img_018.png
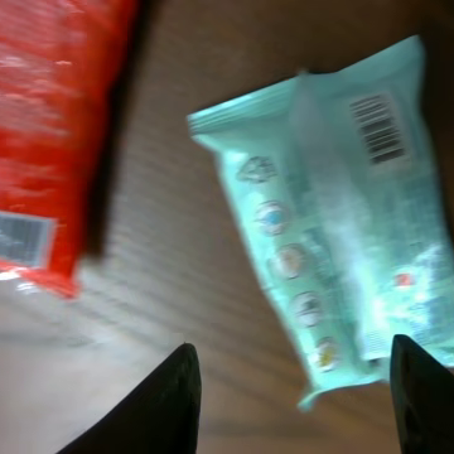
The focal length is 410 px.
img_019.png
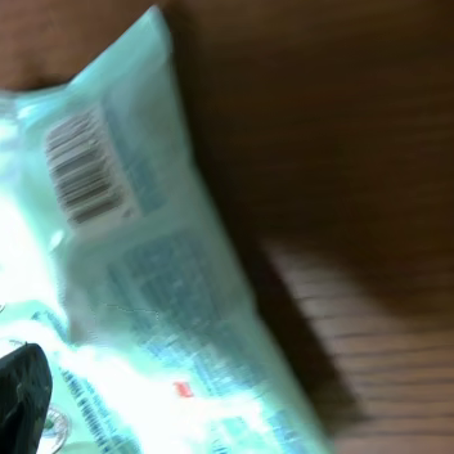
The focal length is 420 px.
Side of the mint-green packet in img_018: right.
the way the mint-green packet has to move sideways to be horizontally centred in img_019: right.
